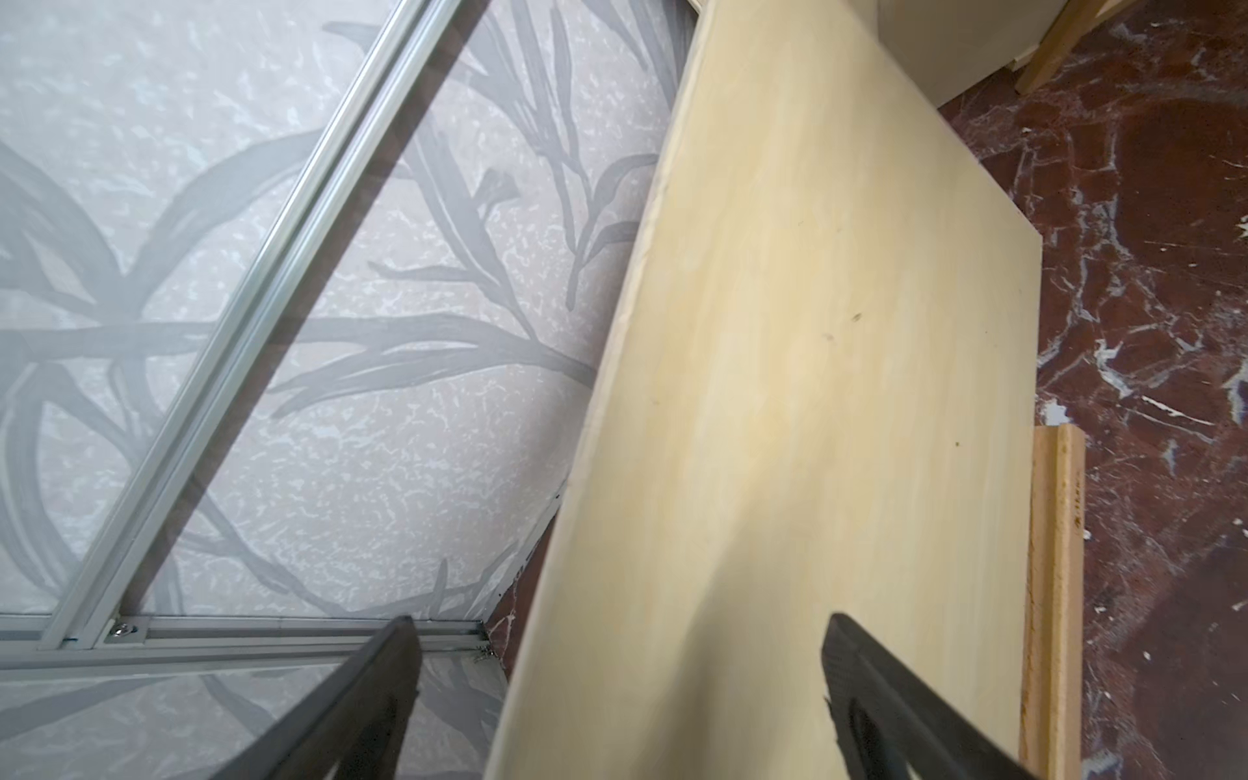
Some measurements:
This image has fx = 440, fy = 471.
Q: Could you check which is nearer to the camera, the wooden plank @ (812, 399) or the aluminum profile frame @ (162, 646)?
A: wooden plank
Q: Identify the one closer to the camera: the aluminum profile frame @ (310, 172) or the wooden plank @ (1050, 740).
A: wooden plank
